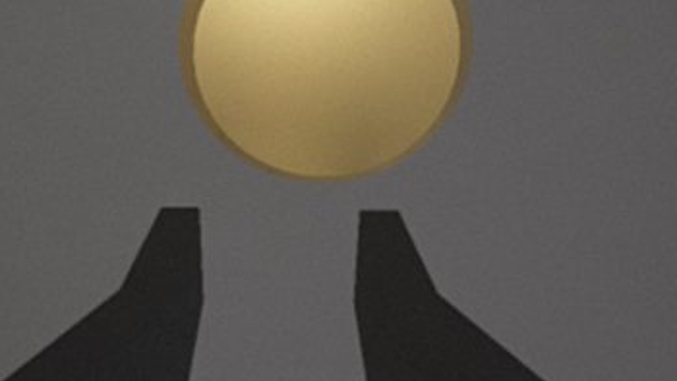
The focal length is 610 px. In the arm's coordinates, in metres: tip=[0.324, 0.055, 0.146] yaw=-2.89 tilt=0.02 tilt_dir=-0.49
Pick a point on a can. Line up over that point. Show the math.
Can: pixel (325, 37)
Going straight down, the gripper lands at: (284, 62)
Offset right in the picture: about 0.010 m
Offset up in the picture: about 0.042 m
Picture right, in the arm's axes = (cos(yaw), sin(yaw)) = (cos(-2.89), sin(-2.89)) = (-0.969, -0.249)
Picture up, in the arm's axes = (-sin(yaw), cos(yaw)) = (0.249, -0.969)
Move = offset right * picture right + offset up * picture up = 0.010 * (-0.969, -0.249) + 0.042 * (0.249, -0.969) = (0.001, -0.043) m
Goal = tip + move = (0.324, 0.055) + (0.001, -0.043) = (0.325, 0.012) m
Distance to move = sqrt(0.001^2 + (-0.043)^2) = 0.043 m
Lined up to begin with (within 0.02 m)? 0.043 >= 0.02, so no
